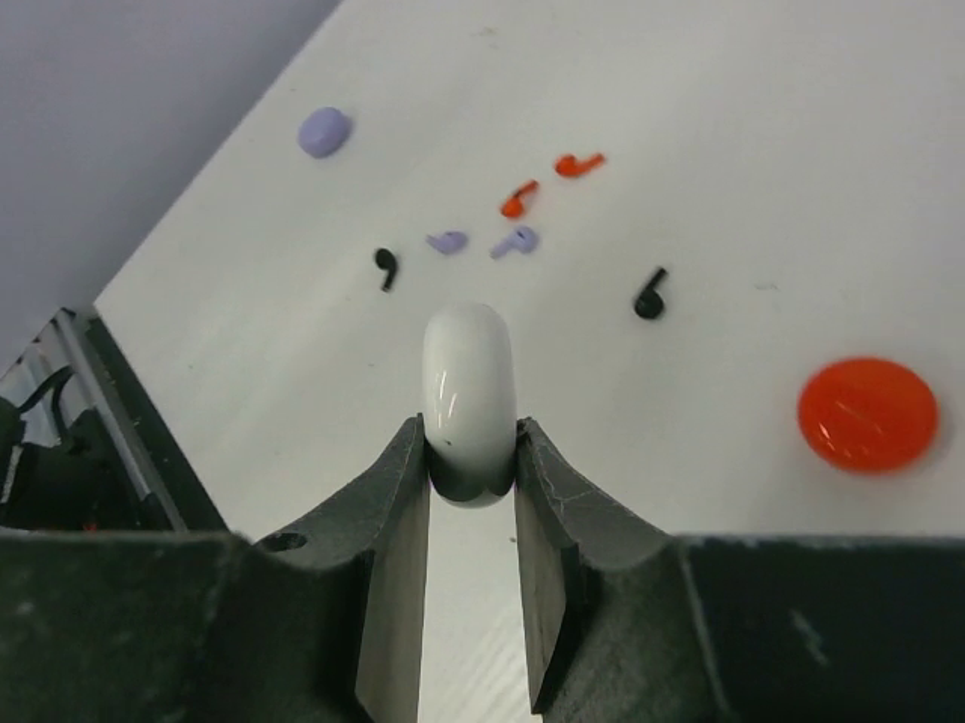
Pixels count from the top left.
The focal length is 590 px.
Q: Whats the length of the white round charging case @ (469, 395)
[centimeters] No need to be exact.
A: The real-world length of the white round charging case @ (469, 395) comes to approximately 5 cm.
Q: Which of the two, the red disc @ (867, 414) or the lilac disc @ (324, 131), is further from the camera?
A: Of the red disc @ (867, 414) and the lilac disc @ (324, 131), the one sitting further away is the lilac disc.
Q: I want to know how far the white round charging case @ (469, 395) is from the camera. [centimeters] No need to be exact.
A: The white round charging case @ (469, 395) appears at a camera distance of 12 cm.
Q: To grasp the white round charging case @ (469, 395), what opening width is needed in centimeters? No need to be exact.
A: Side to side, the width of the white round charging case @ (469, 395) is about 2 cm.
